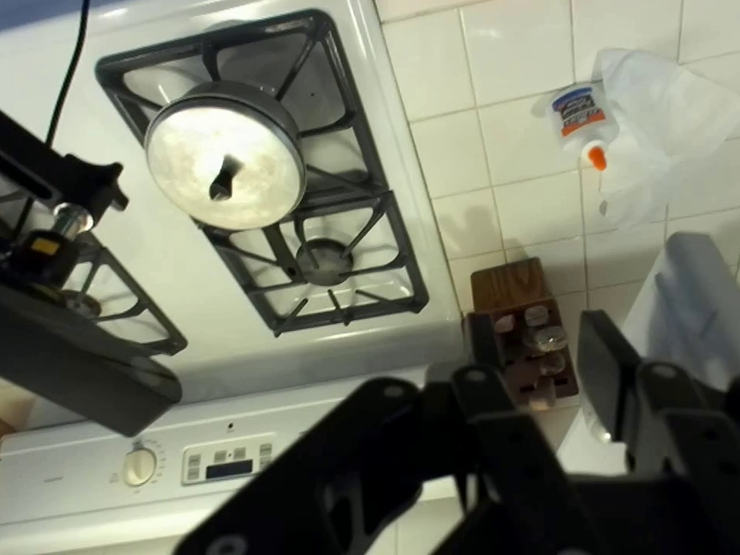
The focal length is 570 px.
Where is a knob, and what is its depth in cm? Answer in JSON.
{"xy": [140, 459], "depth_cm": 83.4}
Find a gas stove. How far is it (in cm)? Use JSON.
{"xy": [325, 270], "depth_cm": 80.8}
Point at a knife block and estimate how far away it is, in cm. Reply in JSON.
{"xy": [510, 290], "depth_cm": 77.6}
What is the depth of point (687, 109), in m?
0.655
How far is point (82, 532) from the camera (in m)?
0.814
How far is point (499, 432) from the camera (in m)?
0.098
